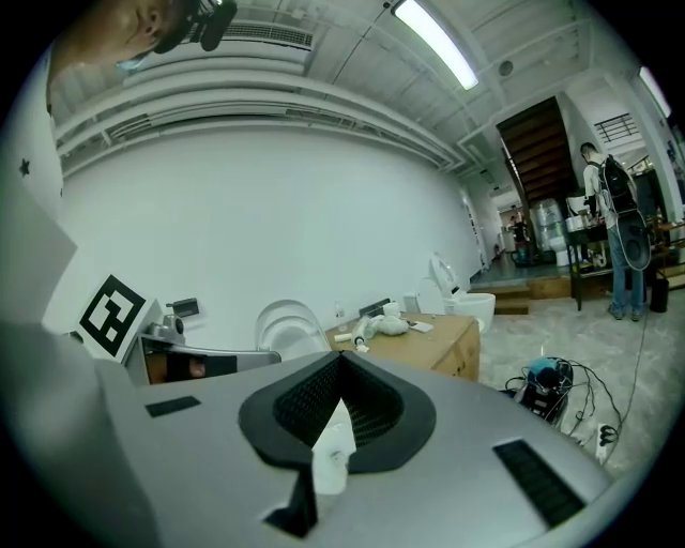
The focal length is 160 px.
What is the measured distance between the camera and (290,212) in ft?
3.728

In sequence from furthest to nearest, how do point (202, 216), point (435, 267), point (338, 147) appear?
point (435, 267), point (338, 147), point (202, 216)

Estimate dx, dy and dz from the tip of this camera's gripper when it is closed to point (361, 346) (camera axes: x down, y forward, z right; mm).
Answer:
(300, 626, 102)

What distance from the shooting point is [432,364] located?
18.46 inches

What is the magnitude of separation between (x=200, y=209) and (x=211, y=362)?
4.012ft

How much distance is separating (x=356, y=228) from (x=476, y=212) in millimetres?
3726

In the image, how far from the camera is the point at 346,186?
4.646ft

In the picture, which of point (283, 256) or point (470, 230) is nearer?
point (283, 256)

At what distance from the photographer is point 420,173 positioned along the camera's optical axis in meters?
2.143

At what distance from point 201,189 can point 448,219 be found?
3.149 m

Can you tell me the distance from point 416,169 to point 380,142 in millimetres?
723

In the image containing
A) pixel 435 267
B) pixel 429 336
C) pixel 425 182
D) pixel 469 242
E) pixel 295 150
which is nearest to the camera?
pixel 429 336

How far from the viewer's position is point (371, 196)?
155.0 cm

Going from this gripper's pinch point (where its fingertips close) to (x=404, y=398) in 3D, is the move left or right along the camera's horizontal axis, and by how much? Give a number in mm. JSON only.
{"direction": "right", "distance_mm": 32}

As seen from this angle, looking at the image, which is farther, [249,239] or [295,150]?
[295,150]

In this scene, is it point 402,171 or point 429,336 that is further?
point 402,171

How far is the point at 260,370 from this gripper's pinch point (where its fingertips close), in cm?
4.9

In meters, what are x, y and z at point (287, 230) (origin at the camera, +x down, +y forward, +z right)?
(-0.303, 1.107, -0.387)

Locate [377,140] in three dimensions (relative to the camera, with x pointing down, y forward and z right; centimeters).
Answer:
(-179.8, 181.0, 48.8)

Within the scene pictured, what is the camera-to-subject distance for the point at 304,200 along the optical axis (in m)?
1.200

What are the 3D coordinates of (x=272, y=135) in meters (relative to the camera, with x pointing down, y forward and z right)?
(-1.247, 1.134, -0.625)

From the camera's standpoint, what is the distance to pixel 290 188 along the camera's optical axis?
1159 mm

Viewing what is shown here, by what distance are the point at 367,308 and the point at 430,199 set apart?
6.652 ft

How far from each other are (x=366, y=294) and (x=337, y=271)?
325 mm

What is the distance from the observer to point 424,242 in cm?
185.8

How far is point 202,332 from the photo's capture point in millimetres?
769

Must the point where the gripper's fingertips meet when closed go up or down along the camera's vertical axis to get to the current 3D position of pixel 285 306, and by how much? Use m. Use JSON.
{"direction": "down", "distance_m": 0.127}
